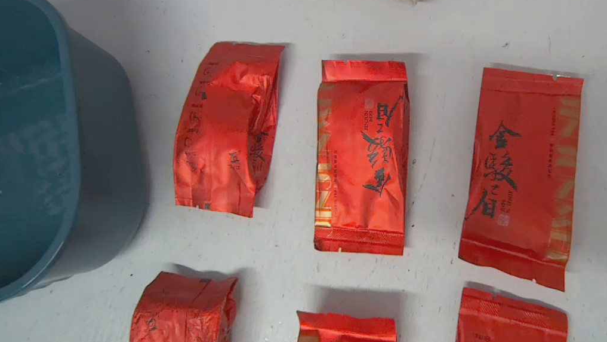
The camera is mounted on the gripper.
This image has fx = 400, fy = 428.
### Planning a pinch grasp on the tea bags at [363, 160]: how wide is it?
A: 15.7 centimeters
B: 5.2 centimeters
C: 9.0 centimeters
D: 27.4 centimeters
B

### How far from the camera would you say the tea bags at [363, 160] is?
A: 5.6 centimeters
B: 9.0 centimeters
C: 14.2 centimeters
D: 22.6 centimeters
D

